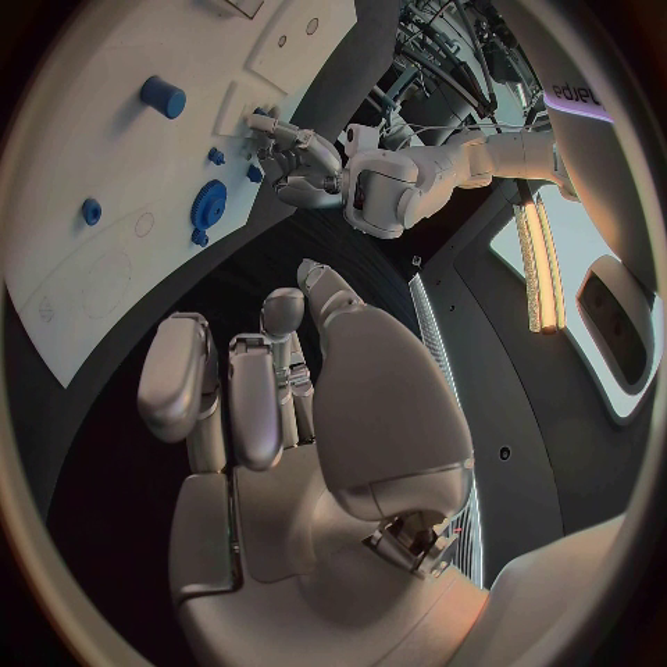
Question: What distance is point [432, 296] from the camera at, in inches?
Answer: 86.2 inches

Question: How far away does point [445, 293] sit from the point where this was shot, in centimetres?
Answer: 201.5 centimetres

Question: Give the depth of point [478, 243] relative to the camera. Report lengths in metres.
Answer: 1.821 metres

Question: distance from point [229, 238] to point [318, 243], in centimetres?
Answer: 127.2 centimetres

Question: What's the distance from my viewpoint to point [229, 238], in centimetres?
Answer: 35.2 centimetres

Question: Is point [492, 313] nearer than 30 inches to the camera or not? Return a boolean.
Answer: false

